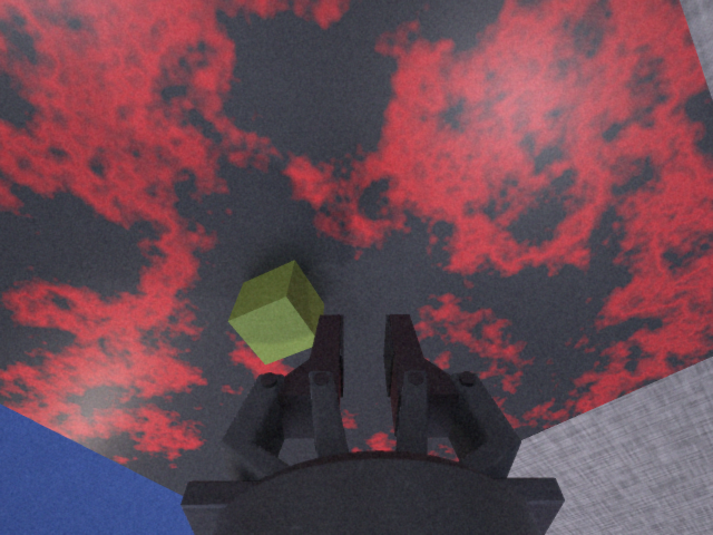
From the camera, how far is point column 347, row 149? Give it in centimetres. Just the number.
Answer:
17.0
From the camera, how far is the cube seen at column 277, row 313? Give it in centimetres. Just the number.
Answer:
17.8
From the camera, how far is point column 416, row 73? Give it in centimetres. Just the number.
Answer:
15.5
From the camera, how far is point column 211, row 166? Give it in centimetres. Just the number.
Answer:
17.3
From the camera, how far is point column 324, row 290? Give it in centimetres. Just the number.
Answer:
20.9
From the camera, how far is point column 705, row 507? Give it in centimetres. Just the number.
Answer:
32.9
